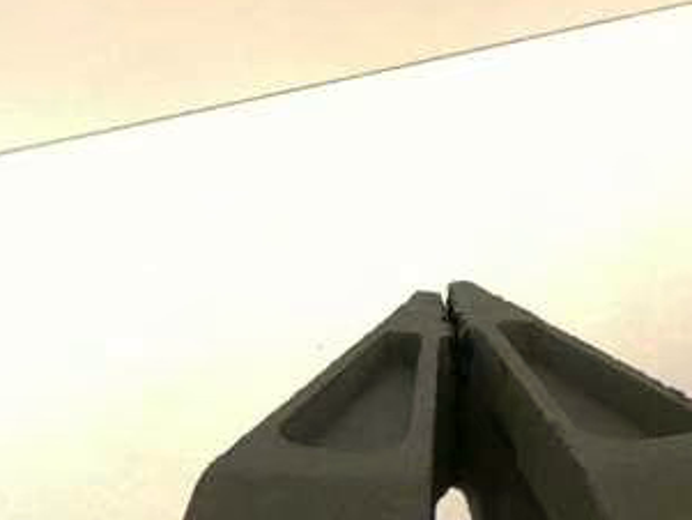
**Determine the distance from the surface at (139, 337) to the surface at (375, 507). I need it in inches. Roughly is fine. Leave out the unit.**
21

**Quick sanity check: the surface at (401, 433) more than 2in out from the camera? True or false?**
True.

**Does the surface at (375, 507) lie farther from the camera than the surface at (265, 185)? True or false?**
False.

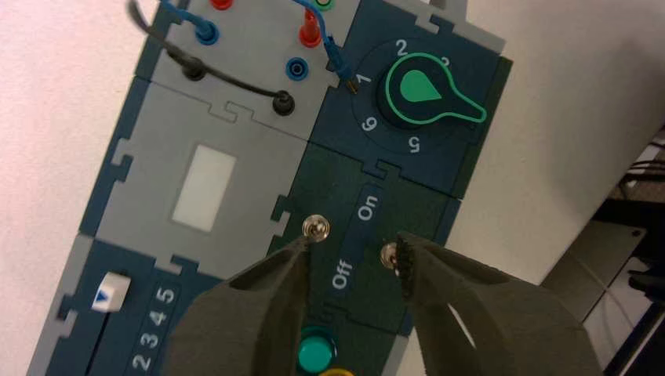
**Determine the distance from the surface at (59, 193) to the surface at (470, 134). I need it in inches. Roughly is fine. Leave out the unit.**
13

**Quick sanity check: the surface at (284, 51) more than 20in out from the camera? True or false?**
False.

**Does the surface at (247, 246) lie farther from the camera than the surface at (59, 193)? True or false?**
False.

